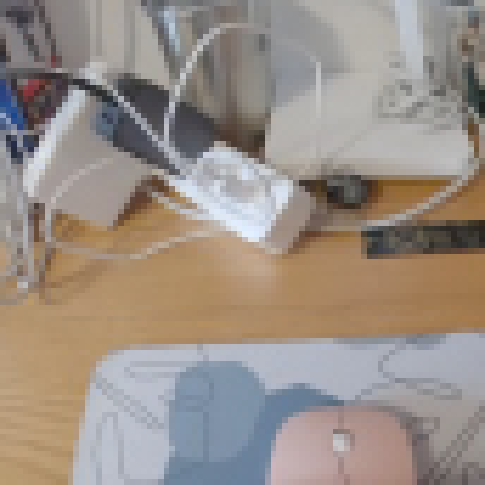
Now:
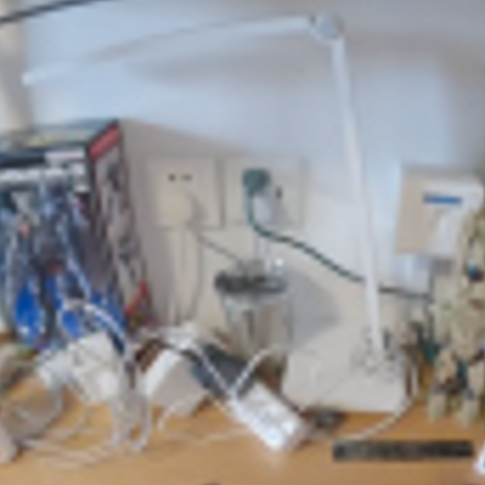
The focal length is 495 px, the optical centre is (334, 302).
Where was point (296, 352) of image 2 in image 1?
[283, 106]
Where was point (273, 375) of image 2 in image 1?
[249, 140]
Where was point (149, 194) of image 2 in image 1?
out of view
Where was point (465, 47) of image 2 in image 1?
out of view
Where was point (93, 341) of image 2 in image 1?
out of view
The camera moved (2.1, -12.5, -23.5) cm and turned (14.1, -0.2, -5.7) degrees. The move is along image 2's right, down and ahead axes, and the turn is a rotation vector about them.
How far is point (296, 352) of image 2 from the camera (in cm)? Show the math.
In image 1: (283, 106)
Lens distortion: too large to triangulate
Estimated depth ≈ 62.6 cm
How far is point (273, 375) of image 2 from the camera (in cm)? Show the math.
In image 1: (249, 140)
Lens distortion: too large to triangulate
Estimated depth ≈ 61.4 cm
